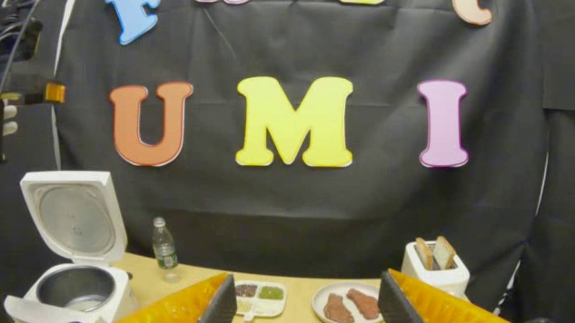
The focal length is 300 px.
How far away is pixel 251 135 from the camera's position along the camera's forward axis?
89.2 cm

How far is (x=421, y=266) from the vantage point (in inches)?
22.71

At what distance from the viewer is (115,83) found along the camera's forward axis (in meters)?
0.795

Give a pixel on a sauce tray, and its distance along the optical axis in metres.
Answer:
(260, 297), 0.694 metres

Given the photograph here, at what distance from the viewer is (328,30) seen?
0.856m

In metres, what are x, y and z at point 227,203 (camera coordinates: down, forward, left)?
(0.150, 0.901, 0.189)

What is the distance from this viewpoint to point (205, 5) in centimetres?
81.6

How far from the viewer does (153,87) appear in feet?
2.709

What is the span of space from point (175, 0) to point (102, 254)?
88.4 cm

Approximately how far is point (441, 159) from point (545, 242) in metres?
0.573

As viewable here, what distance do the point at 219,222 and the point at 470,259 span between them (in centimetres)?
91.1

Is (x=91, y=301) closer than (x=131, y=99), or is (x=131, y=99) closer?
(x=91, y=301)

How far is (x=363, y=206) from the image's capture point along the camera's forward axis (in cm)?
88.2

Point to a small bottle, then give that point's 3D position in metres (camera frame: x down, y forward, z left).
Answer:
(165, 249), at (0.273, 0.723, 0.337)

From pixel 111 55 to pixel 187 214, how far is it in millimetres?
651

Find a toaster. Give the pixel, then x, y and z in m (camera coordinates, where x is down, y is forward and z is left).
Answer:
(437, 269), at (0.291, 0.581, -0.349)

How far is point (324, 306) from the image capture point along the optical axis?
2.139 ft

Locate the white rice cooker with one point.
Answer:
(70, 289)

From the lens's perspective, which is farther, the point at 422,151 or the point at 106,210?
the point at 422,151

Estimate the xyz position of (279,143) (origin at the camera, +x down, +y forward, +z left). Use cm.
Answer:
(-6.1, 89.6, 2.5)
